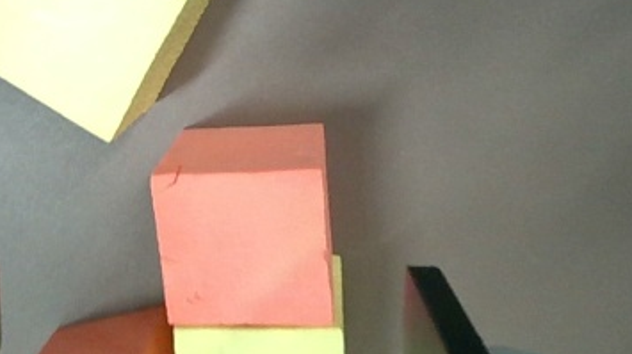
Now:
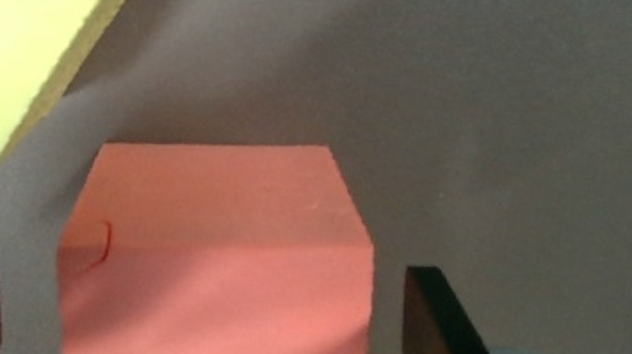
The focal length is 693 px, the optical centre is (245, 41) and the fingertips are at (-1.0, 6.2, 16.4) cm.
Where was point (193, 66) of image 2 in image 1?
[233, 79]
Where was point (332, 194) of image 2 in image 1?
[310, 147]
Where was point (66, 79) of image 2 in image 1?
[155, 89]
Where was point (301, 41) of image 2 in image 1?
[297, 59]
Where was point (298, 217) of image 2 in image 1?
[286, 158]
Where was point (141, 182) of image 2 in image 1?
[201, 146]
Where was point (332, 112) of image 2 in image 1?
[319, 103]
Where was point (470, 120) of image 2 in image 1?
[409, 100]
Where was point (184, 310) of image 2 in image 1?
[221, 210]
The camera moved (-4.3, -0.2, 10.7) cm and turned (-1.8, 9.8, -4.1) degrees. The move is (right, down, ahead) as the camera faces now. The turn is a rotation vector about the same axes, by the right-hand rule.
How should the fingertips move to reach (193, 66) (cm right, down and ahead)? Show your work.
Match in image 1: (233, 79)
Lens distortion: small
Corrected for the turn = (233, 79) rotated by (1.8, -9.8, 4.1) degrees = (111, 52)
Shift in x = 111 - 193 = -82 px
Pixels from centre = 111 - 245 = -134 px
Depth = (focal length × move right - pixels from centre × move ahead) / shift = (693 × (-4.3) - (-134) × 10.7) / (-82) = (-2979.9 - (-1433.8)) / (-82) = -1546.1 / (-82) = 18.9 cm
Right of the camera = (x - centre x) × depth / focal length = (193 - 245) × 18.9 / 693 = -1.4 cm
Down from the camera = (y - centre y) × depth / focal length = (66 - 41) × 18.9 / 693 = 0.7 cm
From the fingertips = (right, down, depth) - fingertips = (-1.4, 0.7, 18.9) - (-1.0, 6.2, 16.4) = (-0.4, -5.5, 2.5) cm
Is that point where the fingertips would close? no
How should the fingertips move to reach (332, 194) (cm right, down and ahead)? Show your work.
Match in image 1: (310, 147)
Lens distortion: small
Corrected for the turn = (310, 147) rotated by (1.8, -9.8, 4.1) degrees = (184, 125)
Shift in x = 184 - 332 = -148 px
Pixels from centre = 184 - 245 = -61 px
Depth = (focal length × move right - pixels from centre × move ahead) / shift = (693 × (-4.3) - (-61) × 10.7) / (-148) = (-2979.9 - (-652.7)) / (-148) = -2327.2 / (-148) = 15.7 cm
Right of the camera = (x - centre x) × depth / focal length = (332 - 245) × 15.7 / 693 = 2.0 cm
Down from the camera = (y - centre y) × depth / focal length = (194 - 41) × 15.7 / 693 = 3.5 cm
From the fingertips = (right, down, depth) - fingertips = (2.0, 3.5, 15.7) - (-1.0, 6.2, 16.4) = (3.0, -2.7, -0.7) cm
Is that point where the fingertips would close? no
